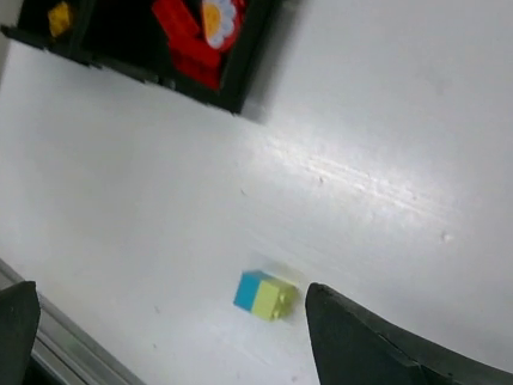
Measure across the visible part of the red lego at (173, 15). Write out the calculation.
Actual size: about 3.2 cm
Opposite edges: (160, 23), (187, 8)
Size in the image = sqrt((187 - 160)^2 + (23 - 8)^2) = 31 px
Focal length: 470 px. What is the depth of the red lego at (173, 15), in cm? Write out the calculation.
Distance from the camera = focal length * actual size / size in the image = 470 * 3.2 / 31 = 48.5 cm
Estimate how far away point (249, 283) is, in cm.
41.6
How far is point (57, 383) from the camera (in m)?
0.597
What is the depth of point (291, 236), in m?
0.426
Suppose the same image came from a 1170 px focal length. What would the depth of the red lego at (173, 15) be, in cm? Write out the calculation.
Distance from the camera = focal length * actual size / size in the image = 1170 * 3.2 / 31 = 120.8 cm
